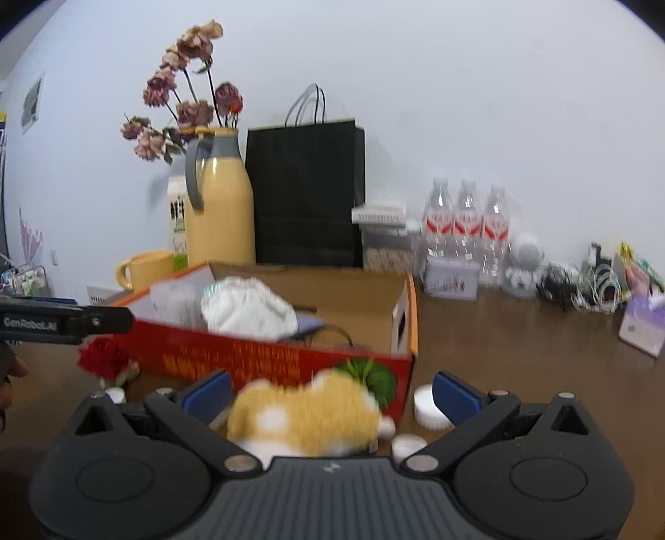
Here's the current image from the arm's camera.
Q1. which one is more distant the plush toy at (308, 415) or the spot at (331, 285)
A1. The spot at (331, 285).

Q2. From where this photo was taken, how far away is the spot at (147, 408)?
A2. Around 0.07 m.

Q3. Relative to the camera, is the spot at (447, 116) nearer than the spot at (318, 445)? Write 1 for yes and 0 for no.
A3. 0

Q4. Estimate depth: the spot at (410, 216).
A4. Around 0.66 m.

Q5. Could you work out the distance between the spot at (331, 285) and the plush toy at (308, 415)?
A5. Around 0.29 m.

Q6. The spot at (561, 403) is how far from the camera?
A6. Around 0.07 m.

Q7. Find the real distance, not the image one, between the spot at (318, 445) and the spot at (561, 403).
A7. Around 0.14 m.

